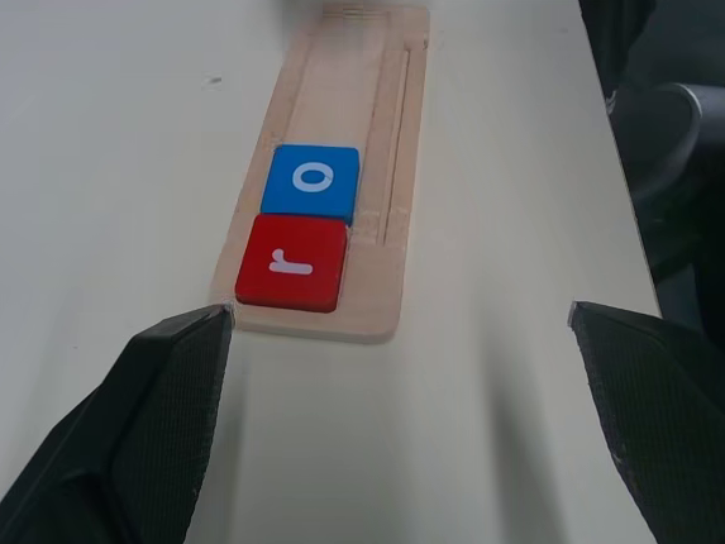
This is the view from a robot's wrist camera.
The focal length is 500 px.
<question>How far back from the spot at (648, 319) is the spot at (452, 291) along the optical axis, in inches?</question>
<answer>Something like 2.9 in.</answer>
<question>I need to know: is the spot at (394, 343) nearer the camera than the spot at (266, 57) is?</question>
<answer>yes</answer>
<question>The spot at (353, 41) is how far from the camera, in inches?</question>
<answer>Close to 8.7 in.</answer>
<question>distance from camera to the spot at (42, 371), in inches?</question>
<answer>Close to 5.8 in.</answer>
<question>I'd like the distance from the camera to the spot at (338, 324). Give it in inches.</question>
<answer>Maybe 5.8 in.</answer>
